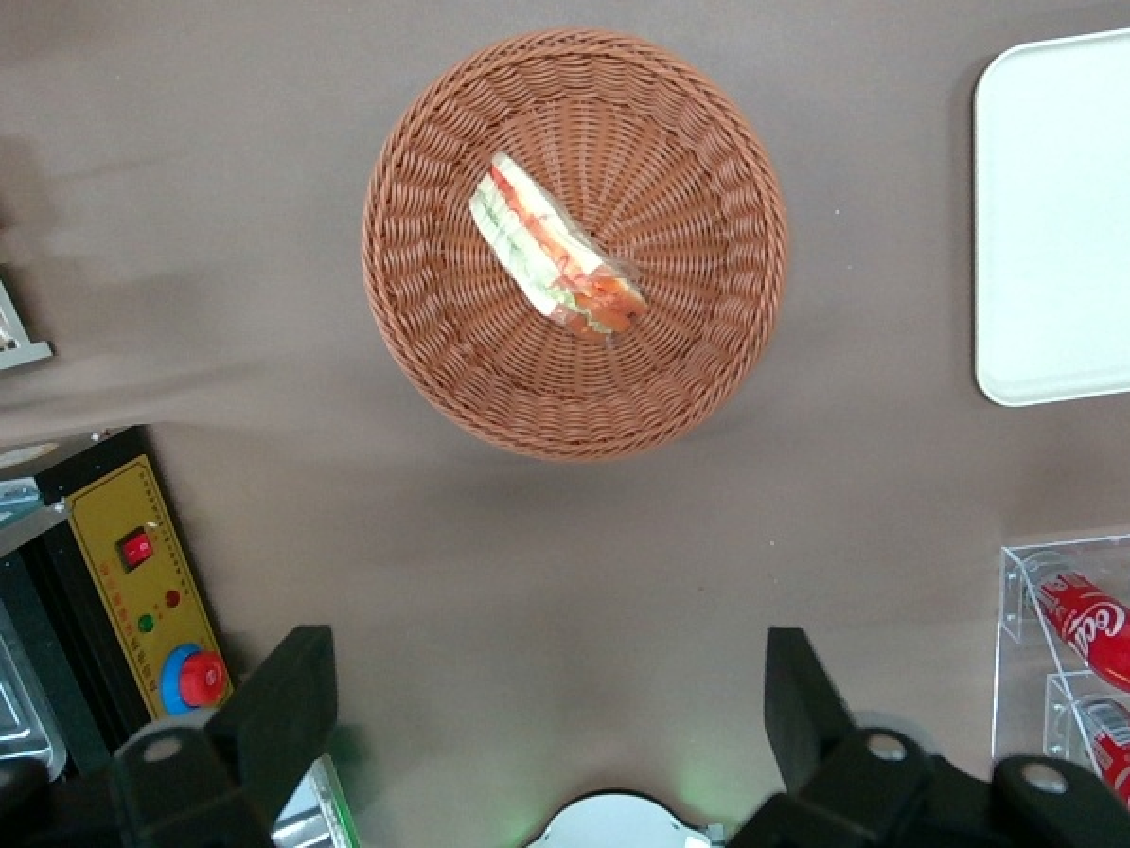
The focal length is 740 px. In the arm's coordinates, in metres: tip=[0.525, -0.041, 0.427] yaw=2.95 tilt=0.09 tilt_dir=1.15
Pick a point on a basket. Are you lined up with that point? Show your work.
Basket: pixel (633, 139)
Going straight down, the gripper lands at: (602, 337)
Offset right in the picture: about 0.024 m
Offset up in the picture: about 0.143 m
Picture right, in the arm's axes = (cos(yaw), sin(yaw)) = (cos(2.95), sin(2.95)) = (-0.982, 0.190)
Picture up, in the arm's axes = (-sin(yaw), cos(yaw)) = (-0.190, -0.982)
Move = offset right * picture right + offset up * picture up = 0.024 * (-0.982, 0.190) + 0.143 * (-0.190, -0.982) = (-0.051, -0.136) m
Target = tip + move = (0.525, -0.041) + (-0.051, -0.136) = (0.474, -0.177) m
Length of the move = sqrt((-0.051)^2 + (-0.136)^2) = 0.145 m
Lined up (within 0.02 m)? 0.145 >= 0.02, so no
